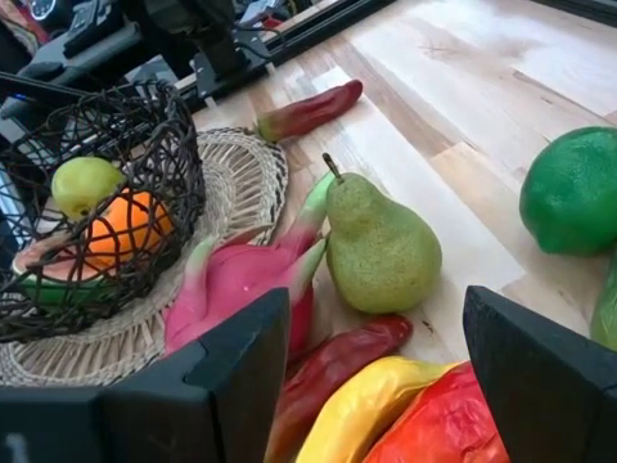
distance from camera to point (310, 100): 49.3 cm
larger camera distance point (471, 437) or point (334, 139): Point (334, 139)
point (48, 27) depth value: 170.2 cm
